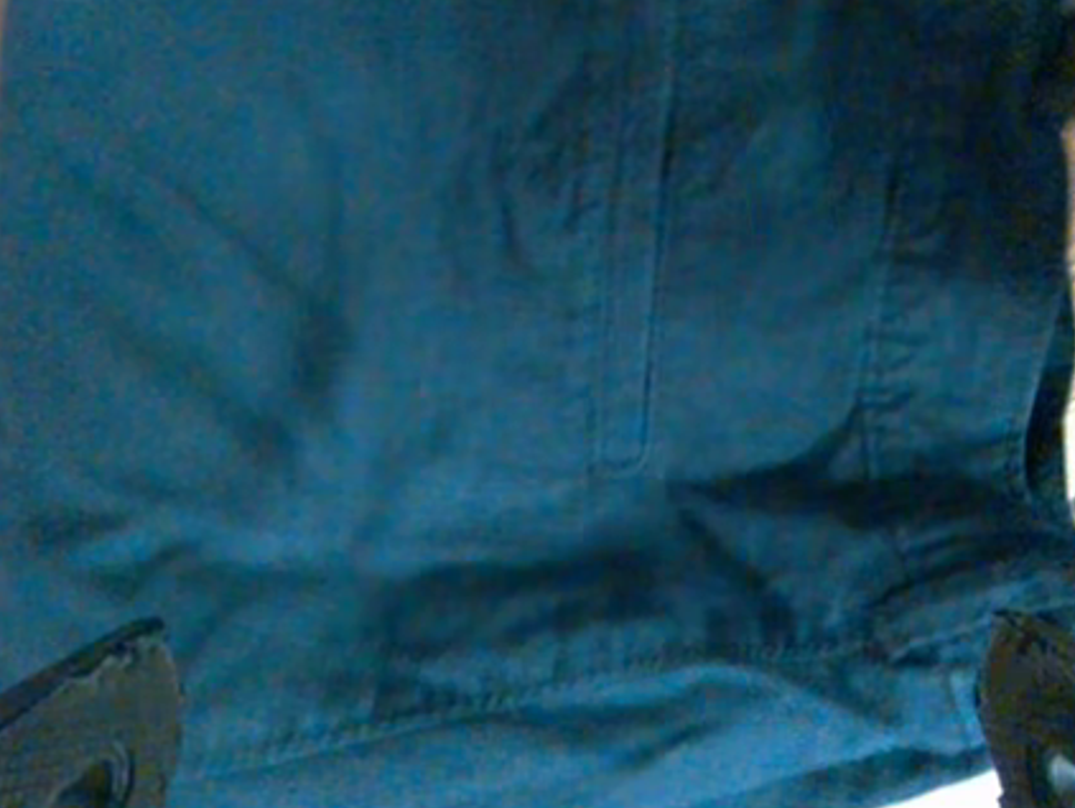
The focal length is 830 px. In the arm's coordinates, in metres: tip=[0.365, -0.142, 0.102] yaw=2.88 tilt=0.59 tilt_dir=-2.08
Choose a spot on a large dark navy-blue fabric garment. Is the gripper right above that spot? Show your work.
Large dark navy-blue fabric garment: at (528, 358)
Where the gripper would land: (506, 555)
Error right in the image: about 0.004 m
Error up in the image: about 0.050 m
Image right, in the arm's axes = (cos(yaw), sin(yaw)) = (cos(2.88), sin(2.88)) = (-0.966, 0.259)
Image up, in the arm's axes = (-sin(yaw), cos(yaw)) = (-0.259, -0.966)
Move = error right * image right + error up * image up = 0.004 * (-0.966, 0.259) + 0.050 * (-0.259, -0.966) = (-0.017, -0.047) m
New position = tip + move = (0.365, -0.142) + (-0.017, -0.047) = (0.348, -0.189) m
Length of the move = sqrt((-0.017)^2 + (-0.047)^2) = 0.050 m
Lined up (within 0.02 m)? 0.050 >= 0.02, so no
